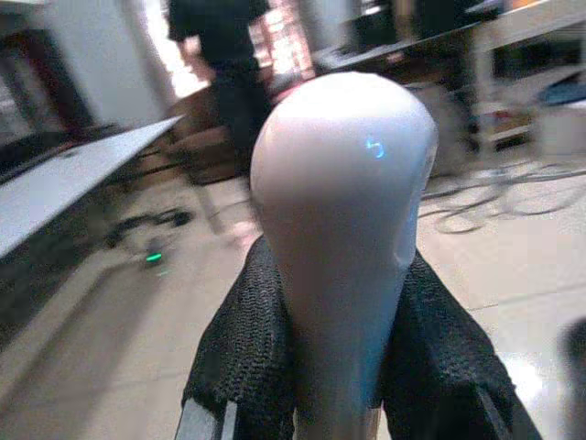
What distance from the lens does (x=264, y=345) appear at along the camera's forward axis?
59mm

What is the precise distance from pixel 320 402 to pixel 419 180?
4.6 centimetres

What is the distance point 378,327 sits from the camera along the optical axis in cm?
6.2

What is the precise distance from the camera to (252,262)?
0.233 ft

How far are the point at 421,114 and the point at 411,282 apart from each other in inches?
1.20

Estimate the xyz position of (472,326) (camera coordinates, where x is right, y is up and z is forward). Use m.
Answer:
(0.031, -0.019, 0.065)

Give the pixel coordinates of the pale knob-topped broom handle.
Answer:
(341, 211)

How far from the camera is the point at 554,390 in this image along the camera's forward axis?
2.839 feet

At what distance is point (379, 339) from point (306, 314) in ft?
0.04

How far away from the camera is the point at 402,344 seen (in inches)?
2.71

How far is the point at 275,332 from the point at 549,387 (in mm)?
1075

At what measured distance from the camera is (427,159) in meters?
0.06

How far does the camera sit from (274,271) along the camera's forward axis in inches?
2.61

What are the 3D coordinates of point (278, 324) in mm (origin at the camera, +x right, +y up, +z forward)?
(-3, -17, 61)

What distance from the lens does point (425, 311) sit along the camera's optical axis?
0.218 feet
